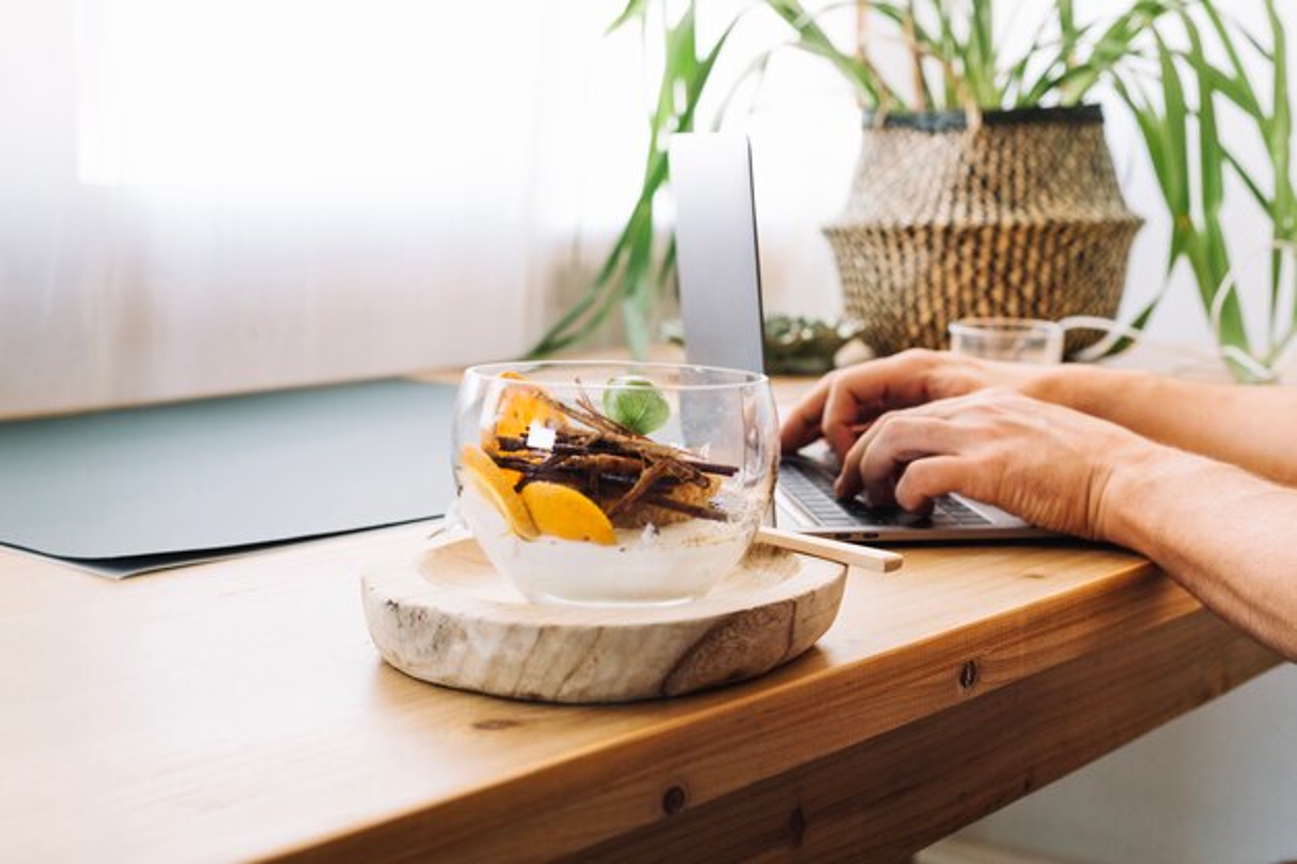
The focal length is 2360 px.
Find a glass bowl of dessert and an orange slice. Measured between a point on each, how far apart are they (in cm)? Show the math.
Glass bowl of dessert: at (616, 475), depth ≈ 96.1 cm
Orange slice: at (566, 514), depth ≈ 95.9 cm
Offset in the image plane ≈ 2.6 cm
Depth offset = 96.1 − 95.9 = 0.2 cm
Total distance = √(offset in the image plane² + depth offset²) = √(2.6² + 0.2²) = 2.6 cm
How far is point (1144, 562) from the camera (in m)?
1.200
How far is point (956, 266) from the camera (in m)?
1.861
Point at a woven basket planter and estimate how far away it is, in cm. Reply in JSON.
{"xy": [983, 222], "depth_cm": 183.8}
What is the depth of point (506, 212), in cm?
201.3
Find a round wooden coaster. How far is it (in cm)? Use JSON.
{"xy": [595, 641], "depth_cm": 92.0}
